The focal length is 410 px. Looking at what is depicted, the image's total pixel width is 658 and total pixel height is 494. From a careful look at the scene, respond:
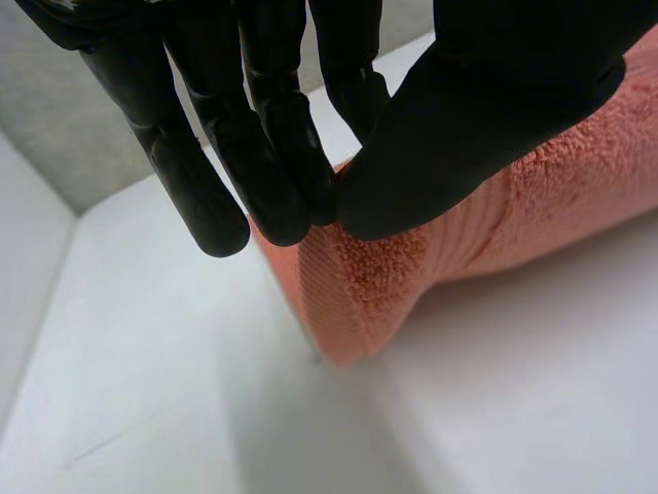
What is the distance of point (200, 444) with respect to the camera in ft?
0.885

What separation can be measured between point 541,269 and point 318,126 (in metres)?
0.411

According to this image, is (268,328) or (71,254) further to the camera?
(71,254)

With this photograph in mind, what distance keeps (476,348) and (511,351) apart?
0.020 m

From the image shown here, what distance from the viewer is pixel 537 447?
0.204m

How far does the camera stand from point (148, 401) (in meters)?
0.313

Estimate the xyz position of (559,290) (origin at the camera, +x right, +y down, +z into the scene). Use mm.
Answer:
(151, 26, 263)

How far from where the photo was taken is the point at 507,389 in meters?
0.230

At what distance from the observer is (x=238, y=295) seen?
36.6 cm

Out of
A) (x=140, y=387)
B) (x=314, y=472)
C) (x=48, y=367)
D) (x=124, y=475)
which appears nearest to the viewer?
(x=314, y=472)

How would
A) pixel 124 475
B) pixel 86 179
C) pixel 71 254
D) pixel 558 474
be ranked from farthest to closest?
pixel 86 179, pixel 71 254, pixel 124 475, pixel 558 474

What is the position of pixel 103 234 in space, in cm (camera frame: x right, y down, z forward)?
(-33.1, -2.4, 58.6)

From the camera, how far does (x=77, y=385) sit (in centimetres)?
35.7

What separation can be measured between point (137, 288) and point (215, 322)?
14.1 cm

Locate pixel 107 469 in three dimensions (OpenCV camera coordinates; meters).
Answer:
(-0.156, 0.154, 0.280)

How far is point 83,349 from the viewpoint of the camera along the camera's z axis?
0.394 m

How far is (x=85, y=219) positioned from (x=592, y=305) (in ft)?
2.329

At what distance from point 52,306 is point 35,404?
161 millimetres

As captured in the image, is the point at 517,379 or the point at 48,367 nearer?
the point at 517,379

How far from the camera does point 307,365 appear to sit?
0.287 metres

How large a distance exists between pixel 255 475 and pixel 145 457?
90 mm

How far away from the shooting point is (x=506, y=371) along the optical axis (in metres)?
0.237
